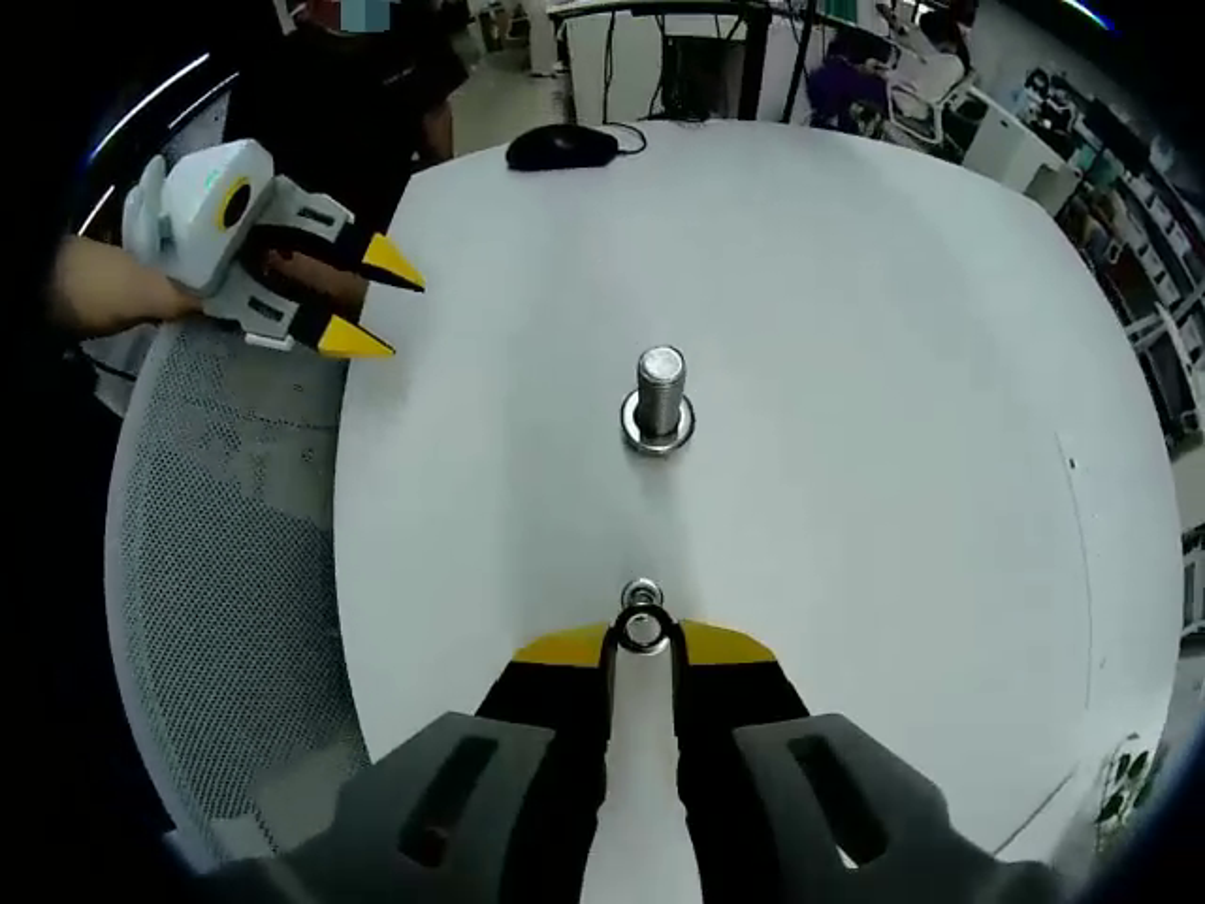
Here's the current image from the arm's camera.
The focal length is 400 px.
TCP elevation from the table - 0.062 m.
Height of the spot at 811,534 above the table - 0.000 m.
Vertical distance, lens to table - 0.201 m.
